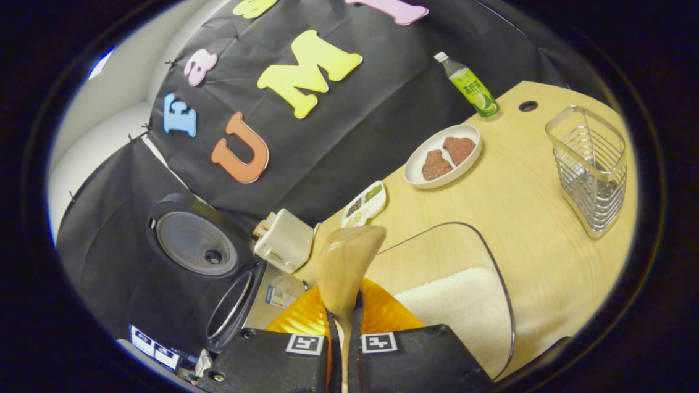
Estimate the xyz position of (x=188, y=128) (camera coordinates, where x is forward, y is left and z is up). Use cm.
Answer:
(73.0, 84.6, 42.6)

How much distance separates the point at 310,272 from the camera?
0.50 metres

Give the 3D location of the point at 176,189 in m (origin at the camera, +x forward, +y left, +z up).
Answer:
(0.775, 0.940, 0.055)

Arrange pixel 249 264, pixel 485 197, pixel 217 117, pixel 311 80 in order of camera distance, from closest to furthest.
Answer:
pixel 485 197, pixel 249 264, pixel 311 80, pixel 217 117

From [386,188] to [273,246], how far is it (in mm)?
384

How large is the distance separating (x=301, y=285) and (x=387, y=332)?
0.31 meters

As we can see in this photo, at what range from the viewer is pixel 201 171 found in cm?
82.4

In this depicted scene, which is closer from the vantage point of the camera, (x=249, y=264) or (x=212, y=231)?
(x=212, y=231)

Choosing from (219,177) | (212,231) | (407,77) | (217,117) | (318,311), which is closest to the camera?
(318,311)

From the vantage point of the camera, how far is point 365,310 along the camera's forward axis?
0.09 metres

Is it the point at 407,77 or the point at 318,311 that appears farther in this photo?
the point at 407,77

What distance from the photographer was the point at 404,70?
1.654 feet

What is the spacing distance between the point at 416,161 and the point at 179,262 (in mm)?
651

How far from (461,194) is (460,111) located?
43.8cm

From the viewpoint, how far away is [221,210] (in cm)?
89.9

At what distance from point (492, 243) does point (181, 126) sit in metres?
1.32

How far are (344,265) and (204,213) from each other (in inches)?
12.79

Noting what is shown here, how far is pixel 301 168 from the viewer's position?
753 mm

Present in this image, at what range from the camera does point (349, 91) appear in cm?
59.2

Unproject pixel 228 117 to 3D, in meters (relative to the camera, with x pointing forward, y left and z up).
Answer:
(0.701, 0.531, 0.408)

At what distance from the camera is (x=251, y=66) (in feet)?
1.88

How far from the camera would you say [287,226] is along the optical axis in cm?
60.3

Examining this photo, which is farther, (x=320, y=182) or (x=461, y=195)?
(x=320, y=182)
